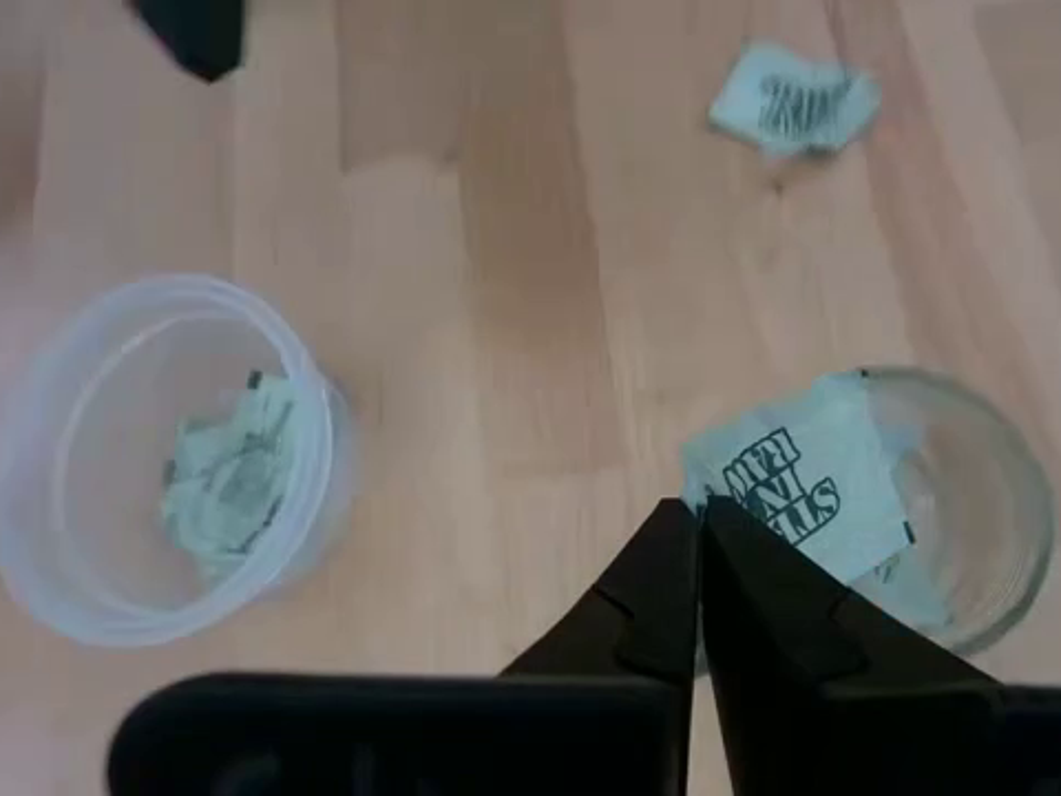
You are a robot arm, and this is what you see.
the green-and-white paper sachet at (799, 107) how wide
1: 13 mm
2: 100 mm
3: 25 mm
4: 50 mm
4
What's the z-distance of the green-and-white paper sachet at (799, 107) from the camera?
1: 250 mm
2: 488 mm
1
